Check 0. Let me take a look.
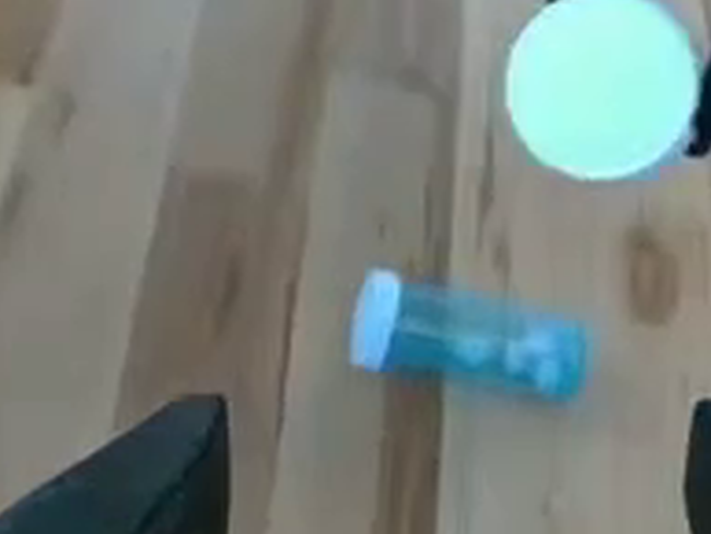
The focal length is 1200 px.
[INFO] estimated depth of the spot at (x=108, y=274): 13.1 in
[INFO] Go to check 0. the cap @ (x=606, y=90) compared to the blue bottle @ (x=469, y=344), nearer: The cap
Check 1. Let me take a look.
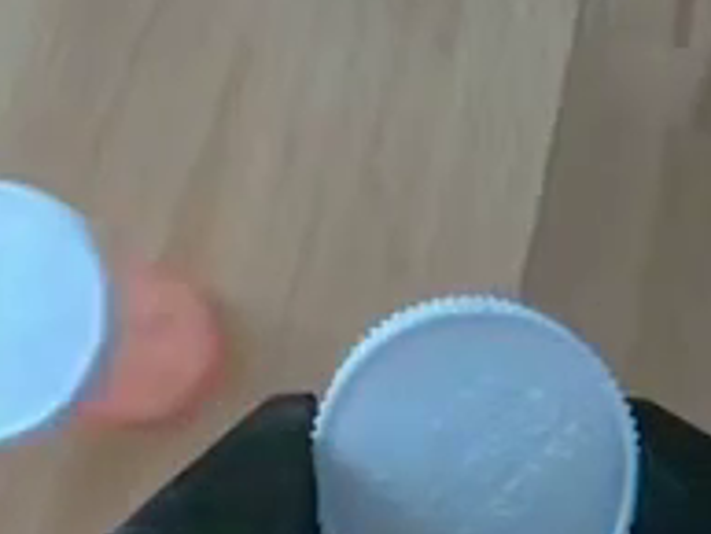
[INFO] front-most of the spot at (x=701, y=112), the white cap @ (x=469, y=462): The white cap @ (x=469, y=462)
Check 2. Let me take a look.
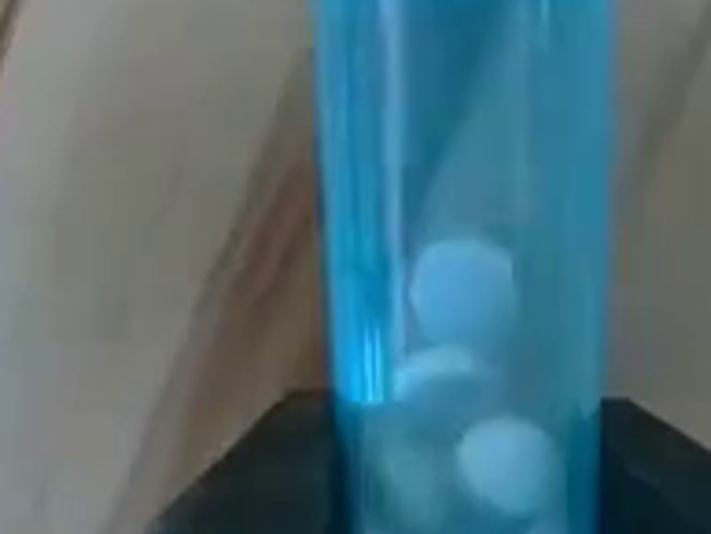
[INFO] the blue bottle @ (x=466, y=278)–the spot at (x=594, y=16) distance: 0.9 in
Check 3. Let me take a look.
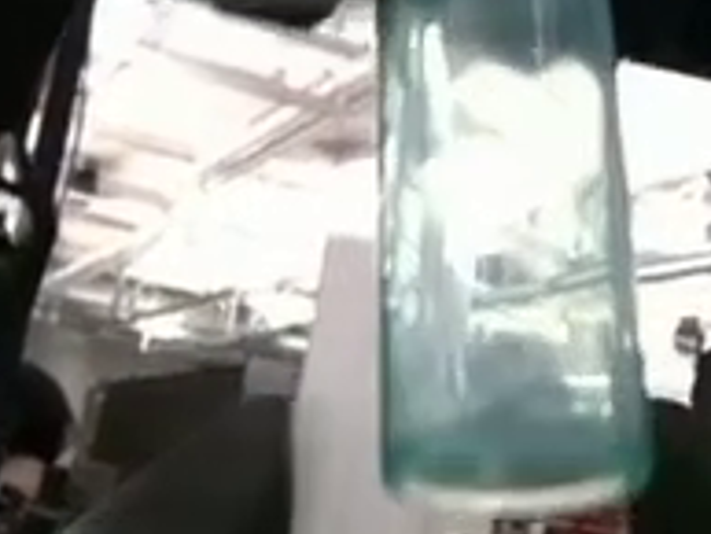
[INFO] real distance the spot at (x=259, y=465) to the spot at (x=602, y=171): 1.8 in
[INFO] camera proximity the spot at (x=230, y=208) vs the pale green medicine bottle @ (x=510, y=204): The pale green medicine bottle @ (x=510, y=204)
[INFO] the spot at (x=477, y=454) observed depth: 4.1 in
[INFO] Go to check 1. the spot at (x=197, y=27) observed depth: 7.1 in
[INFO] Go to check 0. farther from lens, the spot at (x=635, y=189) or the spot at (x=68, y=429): The spot at (x=635, y=189)
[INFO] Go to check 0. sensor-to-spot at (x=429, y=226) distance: 14.3 in
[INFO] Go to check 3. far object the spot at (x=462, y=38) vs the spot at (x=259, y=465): The spot at (x=462, y=38)
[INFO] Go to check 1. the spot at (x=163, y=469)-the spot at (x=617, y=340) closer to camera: The spot at (x=163, y=469)
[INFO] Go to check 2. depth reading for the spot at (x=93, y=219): 4.8 in
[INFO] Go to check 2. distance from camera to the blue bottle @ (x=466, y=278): 3.5 in
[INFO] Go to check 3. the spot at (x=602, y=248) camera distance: 4.3 in
